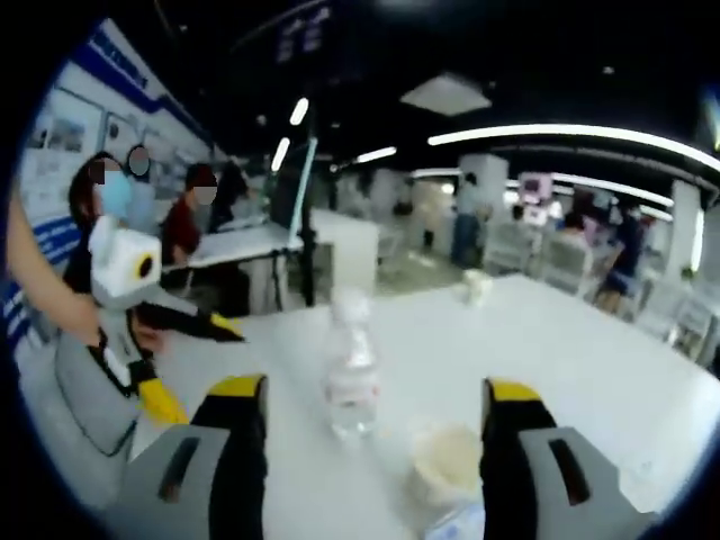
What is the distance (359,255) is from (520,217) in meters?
2.140

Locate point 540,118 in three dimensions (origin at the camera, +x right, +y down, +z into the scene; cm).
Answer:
(262.3, -241.9, 239.7)

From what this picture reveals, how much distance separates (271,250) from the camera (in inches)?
19.15

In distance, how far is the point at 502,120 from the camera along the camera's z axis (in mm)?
2945

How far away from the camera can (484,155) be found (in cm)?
444.3

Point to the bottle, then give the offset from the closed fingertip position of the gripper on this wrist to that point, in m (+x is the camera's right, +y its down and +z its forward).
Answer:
(353, 383), offset (-0.027, 0.042, 0.071)

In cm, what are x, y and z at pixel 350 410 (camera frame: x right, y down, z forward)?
(-2.1, 13.5, 21.0)

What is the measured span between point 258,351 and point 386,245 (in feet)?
7.146

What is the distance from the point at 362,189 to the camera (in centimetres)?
482.5

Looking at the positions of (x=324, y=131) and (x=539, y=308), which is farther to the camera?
(x=324, y=131)

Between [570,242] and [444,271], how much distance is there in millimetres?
1984

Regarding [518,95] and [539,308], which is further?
[518,95]

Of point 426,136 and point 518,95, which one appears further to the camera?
point 426,136

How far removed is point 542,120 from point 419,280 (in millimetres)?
3319

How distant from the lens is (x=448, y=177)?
464.0 cm

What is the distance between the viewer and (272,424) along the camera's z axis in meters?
0.236

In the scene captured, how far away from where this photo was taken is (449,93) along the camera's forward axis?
2.269 m

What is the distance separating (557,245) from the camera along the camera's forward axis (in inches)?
62.83
